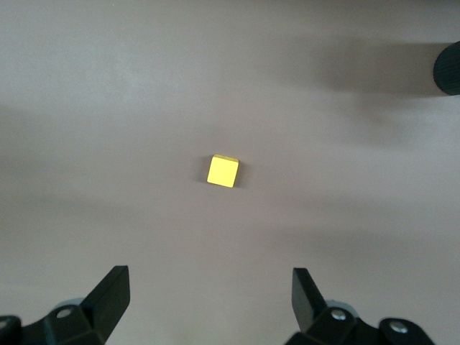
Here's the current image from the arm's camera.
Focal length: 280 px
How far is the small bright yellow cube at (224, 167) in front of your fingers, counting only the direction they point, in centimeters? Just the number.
36.1

